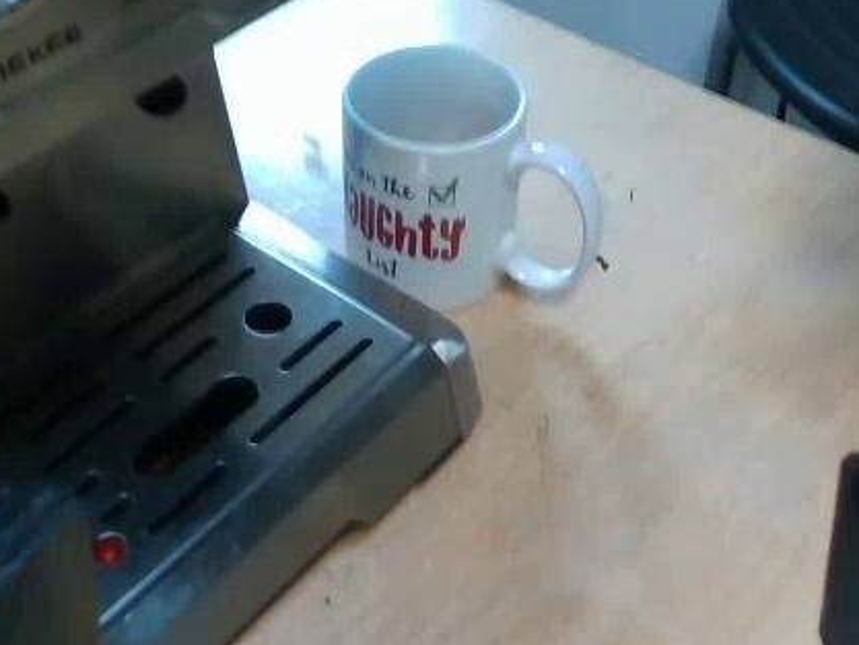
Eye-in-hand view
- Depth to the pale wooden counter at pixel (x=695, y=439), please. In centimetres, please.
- 52.5 cm
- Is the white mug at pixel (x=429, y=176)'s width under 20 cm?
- yes
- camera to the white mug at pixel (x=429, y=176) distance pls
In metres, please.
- 0.517 m
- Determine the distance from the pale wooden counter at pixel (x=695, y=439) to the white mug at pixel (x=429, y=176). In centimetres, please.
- 15.7 cm
